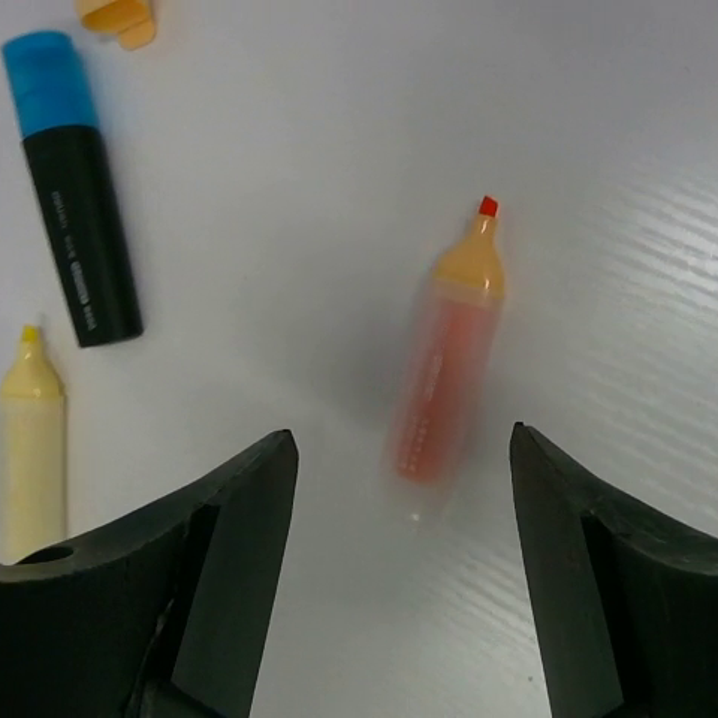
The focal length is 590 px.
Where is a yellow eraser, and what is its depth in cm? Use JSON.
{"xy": [106, 23], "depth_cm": 19.3}
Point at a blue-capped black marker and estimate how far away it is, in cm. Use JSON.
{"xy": [63, 142], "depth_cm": 19.4}
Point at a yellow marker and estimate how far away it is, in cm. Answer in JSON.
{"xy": [33, 512], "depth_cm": 21.7}
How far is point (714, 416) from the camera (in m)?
0.169
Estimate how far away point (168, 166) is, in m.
0.202
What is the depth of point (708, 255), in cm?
16.6
